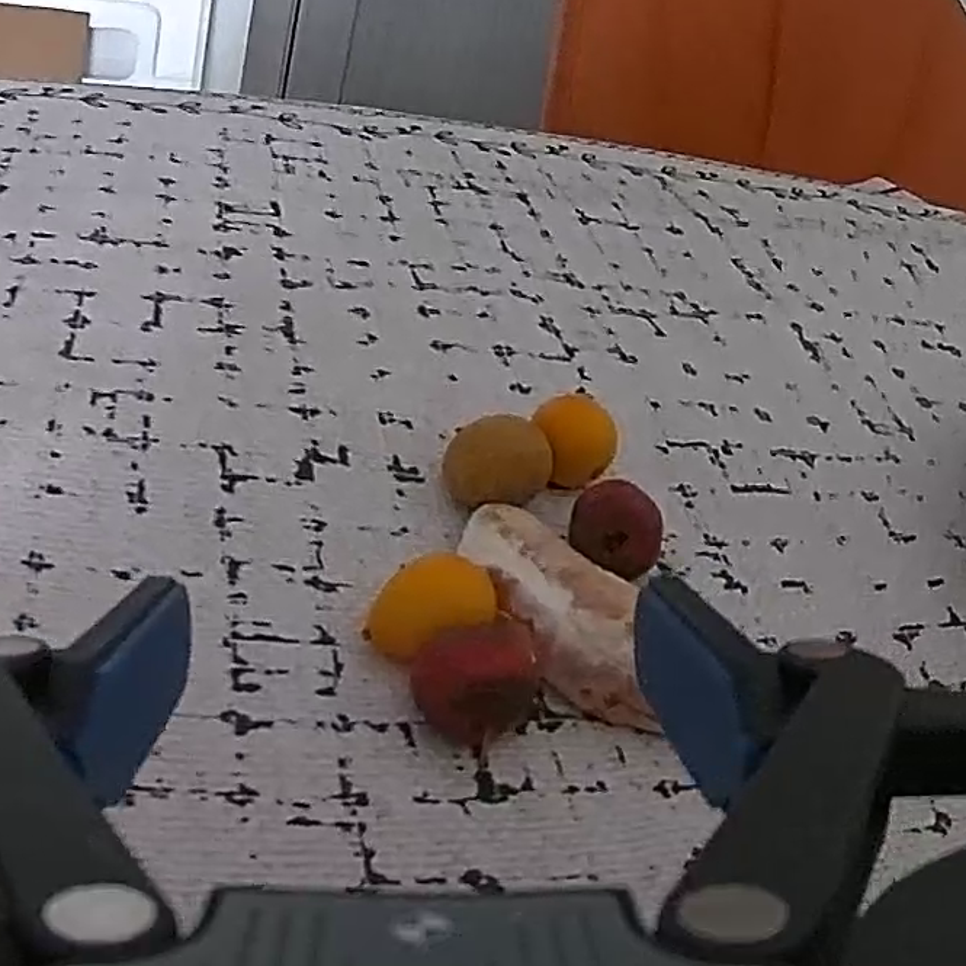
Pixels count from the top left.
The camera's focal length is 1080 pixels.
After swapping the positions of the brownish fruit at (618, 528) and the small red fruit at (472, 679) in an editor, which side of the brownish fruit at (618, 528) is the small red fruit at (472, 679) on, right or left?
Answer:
Right.
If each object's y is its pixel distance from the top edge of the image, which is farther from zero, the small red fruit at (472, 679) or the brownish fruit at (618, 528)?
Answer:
The small red fruit.
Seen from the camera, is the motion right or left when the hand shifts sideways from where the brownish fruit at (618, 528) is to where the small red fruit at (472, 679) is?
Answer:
Left.
